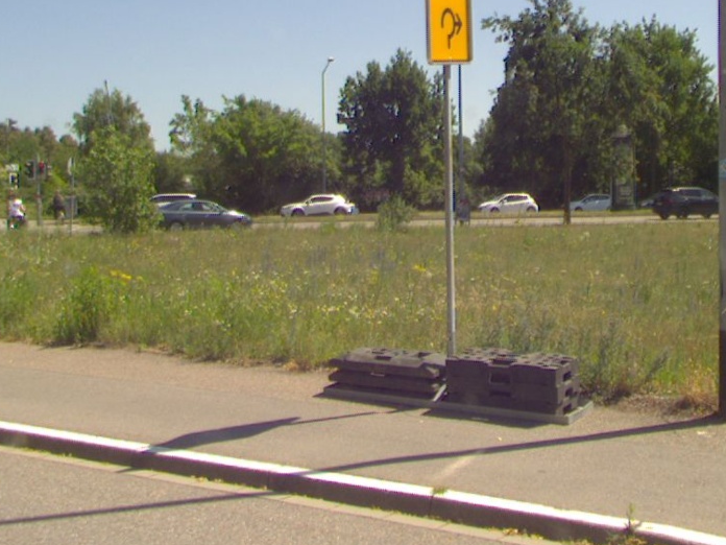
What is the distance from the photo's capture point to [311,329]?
905 cm

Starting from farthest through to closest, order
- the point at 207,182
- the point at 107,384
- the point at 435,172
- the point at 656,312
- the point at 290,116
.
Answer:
the point at 435,172, the point at 207,182, the point at 290,116, the point at 656,312, the point at 107,384

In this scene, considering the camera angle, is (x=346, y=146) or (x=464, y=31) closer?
(x=464, y=31)

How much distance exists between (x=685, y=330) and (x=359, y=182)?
203ft

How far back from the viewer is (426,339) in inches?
365

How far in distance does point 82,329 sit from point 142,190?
938 inches

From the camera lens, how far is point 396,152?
70.4 meters

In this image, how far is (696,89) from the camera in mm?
71499

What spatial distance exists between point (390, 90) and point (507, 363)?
61.9m

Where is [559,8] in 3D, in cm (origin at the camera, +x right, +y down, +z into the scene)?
(893, -1148, 4559)

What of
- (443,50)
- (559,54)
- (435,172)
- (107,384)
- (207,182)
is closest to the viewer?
(443,50)

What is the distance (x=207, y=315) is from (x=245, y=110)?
58802mm

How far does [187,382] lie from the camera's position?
8.10m

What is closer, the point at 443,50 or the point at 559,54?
the point at 443,50

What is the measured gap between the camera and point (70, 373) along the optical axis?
8597 millimetres

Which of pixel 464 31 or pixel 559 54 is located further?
pixel 559 54

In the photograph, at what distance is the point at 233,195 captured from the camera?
73.3 m

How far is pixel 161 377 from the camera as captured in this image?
834 cm

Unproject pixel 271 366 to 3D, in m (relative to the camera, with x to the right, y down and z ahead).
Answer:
(-0.76, 0.75, 8.60)

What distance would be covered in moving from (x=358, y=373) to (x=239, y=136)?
6055 cm

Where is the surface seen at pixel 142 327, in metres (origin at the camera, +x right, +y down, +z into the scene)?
(-2.11, 0.50, 9.93)

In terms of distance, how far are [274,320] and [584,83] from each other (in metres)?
36.6

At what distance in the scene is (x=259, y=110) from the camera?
72.0 m
